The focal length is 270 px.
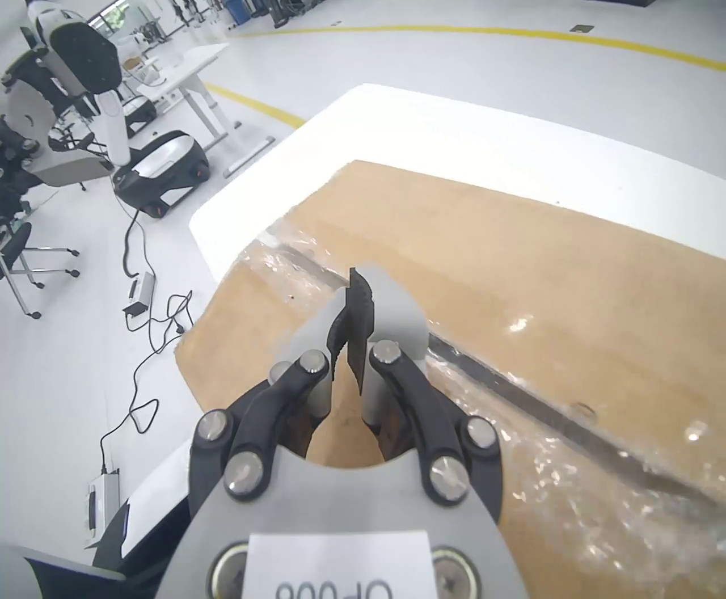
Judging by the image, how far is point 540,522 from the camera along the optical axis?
0.100 metres

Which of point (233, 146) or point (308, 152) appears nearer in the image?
point (308, 152)

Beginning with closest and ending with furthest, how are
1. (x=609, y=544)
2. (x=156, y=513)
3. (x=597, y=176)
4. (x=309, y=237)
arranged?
(x=609, y=544), (x=309, y=237), (x=597, y=176), (x=156, y=513)

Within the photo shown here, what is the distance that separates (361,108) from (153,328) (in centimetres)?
150.0

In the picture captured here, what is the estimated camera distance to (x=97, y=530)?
0.914 m

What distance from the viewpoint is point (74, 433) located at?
126.8cm

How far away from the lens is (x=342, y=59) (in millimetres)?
2440

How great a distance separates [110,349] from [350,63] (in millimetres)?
2836

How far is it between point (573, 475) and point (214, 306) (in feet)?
0.792

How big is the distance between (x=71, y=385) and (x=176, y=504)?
4.837ft

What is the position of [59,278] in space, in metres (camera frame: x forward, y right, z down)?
(2.160, -2.439, -0.086)

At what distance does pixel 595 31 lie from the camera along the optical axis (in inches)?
56.26

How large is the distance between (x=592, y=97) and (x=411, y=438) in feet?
6.214

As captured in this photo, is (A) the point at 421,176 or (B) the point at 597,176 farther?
(B) the point at 597,176

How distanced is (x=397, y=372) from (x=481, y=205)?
0.151 metres

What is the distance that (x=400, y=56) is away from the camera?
209.4 cm

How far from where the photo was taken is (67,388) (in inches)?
56.77

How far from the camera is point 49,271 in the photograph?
225.5 cm

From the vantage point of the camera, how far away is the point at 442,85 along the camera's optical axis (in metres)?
1.678

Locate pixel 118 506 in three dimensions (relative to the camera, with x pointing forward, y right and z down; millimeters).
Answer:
(1004, -927, 875)

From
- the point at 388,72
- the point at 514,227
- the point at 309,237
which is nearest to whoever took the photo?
the point at 514,227

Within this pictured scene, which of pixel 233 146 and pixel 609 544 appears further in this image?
pixel 233 146

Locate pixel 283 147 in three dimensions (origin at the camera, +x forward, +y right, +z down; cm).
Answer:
(67.6, -17.0, -35.4)
